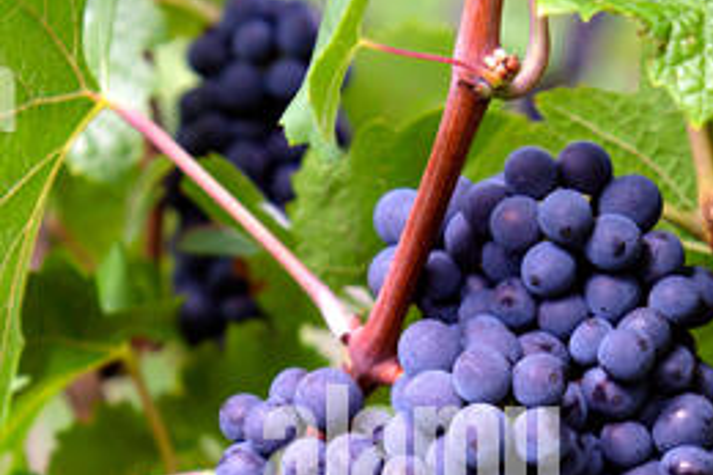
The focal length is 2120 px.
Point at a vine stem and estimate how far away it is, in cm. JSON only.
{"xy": [242, 221], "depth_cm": 56.1}
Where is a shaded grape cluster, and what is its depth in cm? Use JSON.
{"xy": [604, 391], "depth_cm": 50.0}
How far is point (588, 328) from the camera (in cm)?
50.2
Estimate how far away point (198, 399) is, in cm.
76.9
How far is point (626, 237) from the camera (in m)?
0.50
